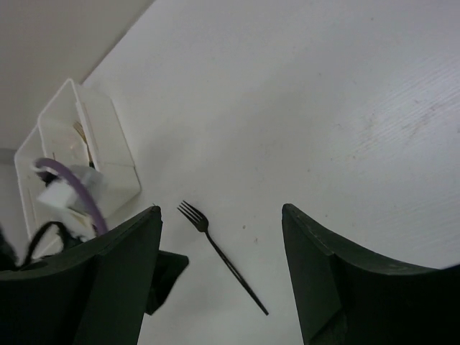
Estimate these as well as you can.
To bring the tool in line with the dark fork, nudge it left.
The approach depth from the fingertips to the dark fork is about 17 cm.
